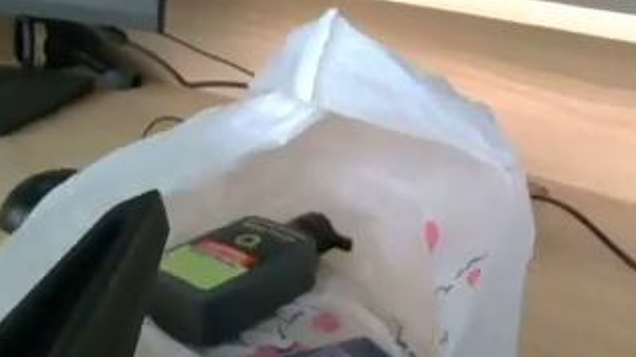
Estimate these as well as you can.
How far into the scene is the spot at pixel (x=301, y=208), counting from the camera (centimetres)? Roughly is fine.
Answer:
About 46 centimeters
What's the range from the camera to the spot at pixel (x=511, y=299) (centimetres)? Roughly is fine.
Answer:
About 26 centimeters
Let me know the depth of the spot at pixel (x=358, y=188). Report lengths in centimetres. Roughly is fine.
Answer:
About 42 centimeters
